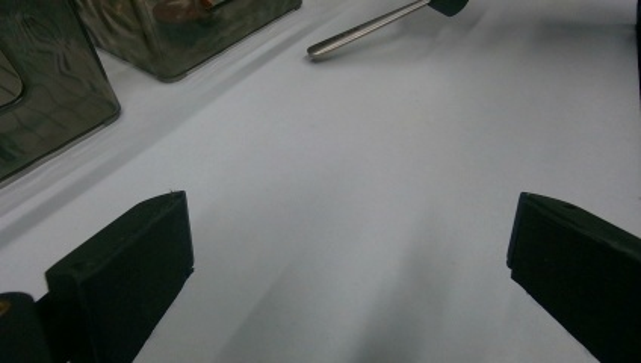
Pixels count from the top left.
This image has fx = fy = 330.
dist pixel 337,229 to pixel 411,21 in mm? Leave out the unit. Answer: 223
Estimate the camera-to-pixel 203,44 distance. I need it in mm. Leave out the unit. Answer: 210
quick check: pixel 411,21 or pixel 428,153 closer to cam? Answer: pixel 428,153
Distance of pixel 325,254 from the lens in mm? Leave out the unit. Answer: 142
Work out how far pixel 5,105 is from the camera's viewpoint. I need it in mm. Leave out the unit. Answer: 137
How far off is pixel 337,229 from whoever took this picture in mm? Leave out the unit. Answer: 151
